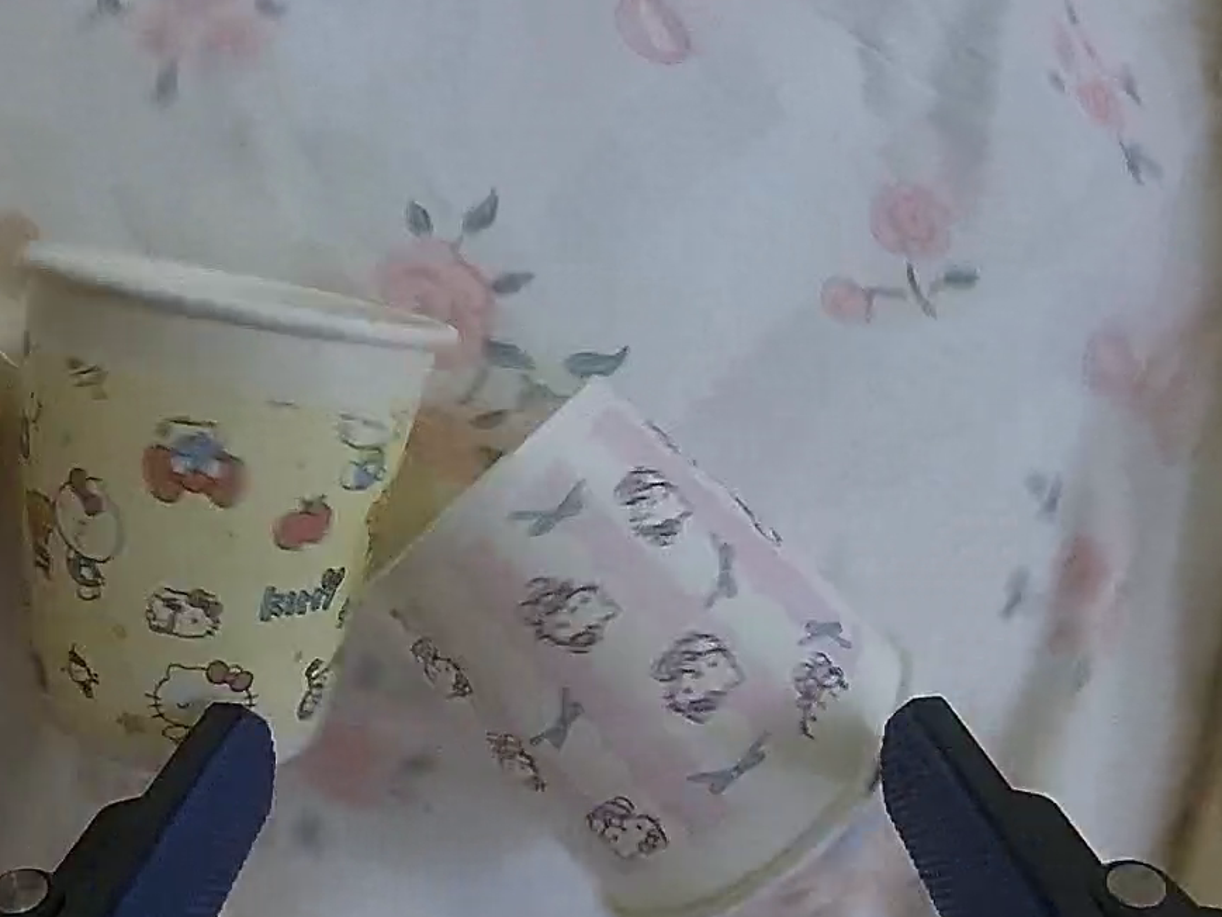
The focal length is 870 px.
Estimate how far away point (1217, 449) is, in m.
0.205
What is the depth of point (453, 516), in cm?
12.3
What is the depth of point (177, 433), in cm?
9.7
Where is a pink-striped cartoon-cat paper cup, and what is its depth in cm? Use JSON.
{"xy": [681, 695], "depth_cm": 11.6}
